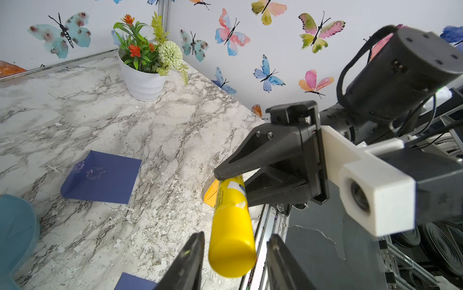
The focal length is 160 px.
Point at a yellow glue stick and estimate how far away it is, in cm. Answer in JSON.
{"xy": [232, 247], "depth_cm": 8.4}
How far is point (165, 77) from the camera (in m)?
0.490
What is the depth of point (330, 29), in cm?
53.1
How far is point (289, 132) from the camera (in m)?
0.136
